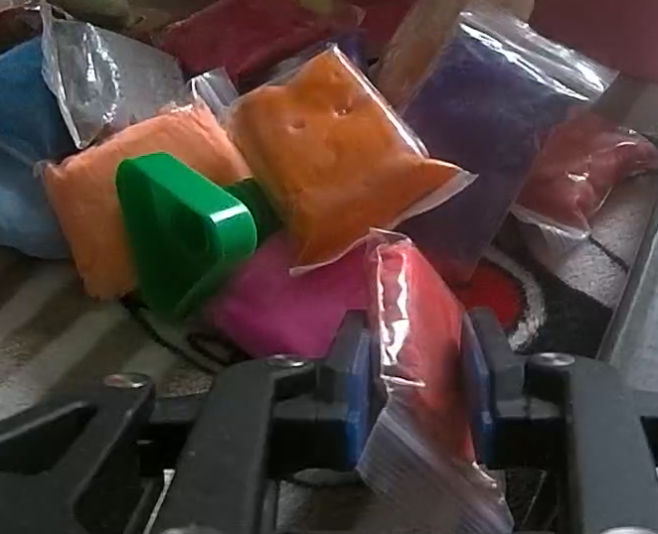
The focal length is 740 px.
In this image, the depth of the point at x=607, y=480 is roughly 3 in.
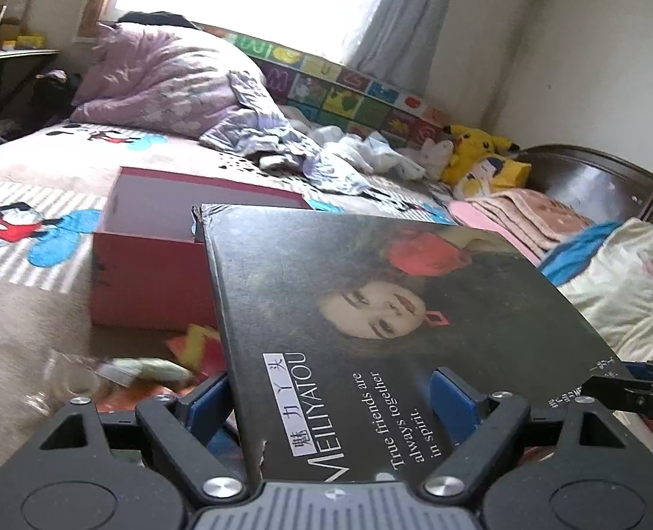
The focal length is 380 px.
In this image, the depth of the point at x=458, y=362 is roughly 6 in.
